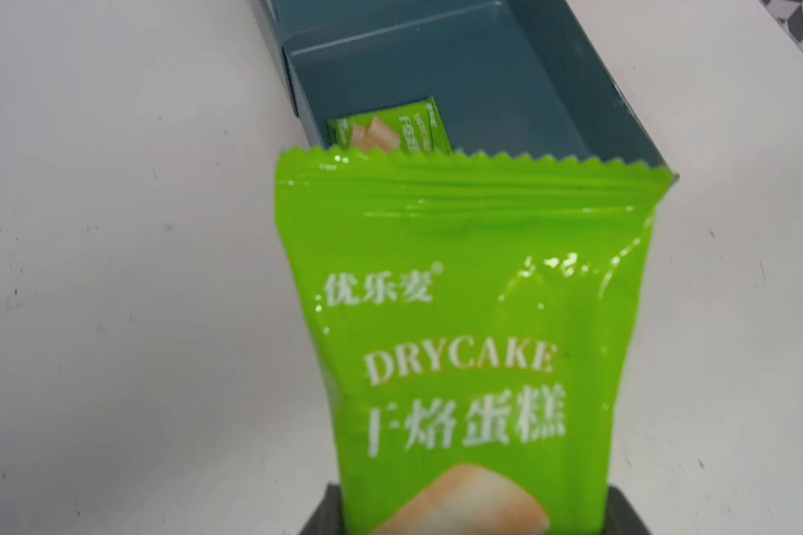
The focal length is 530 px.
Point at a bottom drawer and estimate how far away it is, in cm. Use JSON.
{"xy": [492, 50], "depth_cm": 41.2}
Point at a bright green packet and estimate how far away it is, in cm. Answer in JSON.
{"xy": [466, 263], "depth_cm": 8.6}
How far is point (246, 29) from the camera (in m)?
0.397
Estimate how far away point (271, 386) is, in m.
0.293
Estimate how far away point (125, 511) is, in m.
0.260
